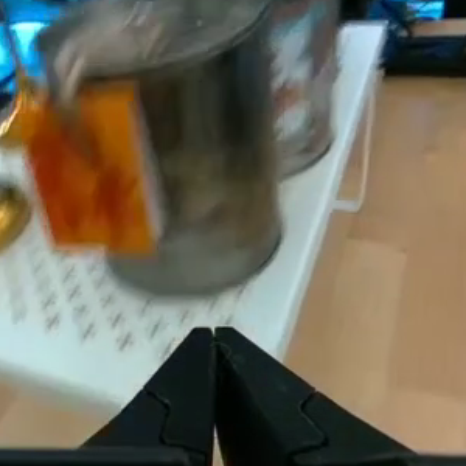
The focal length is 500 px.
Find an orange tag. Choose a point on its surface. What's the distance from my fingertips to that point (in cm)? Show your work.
Where the fingertips would meet: pixel (209, 349), depth ~ 11.0 cm
Orange tag: pixel (87, 165), depth ~ 14.3 cm
Ahead = object depth - fingertip depth = 14.3 - 11.0 = 3.3 cm
Right of the fingertips ~ -3.1 cm
Down from the fingertips ~ -4.6 cm
Distance = sqrt(ahead**2 + right**2 + down**2) = sqrt(3.3**2 + (-3.1)**2 + (-4.6)**2) = 6.5 cm
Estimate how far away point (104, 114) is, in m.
0.134
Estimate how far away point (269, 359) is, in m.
0.088
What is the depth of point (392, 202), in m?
0.440
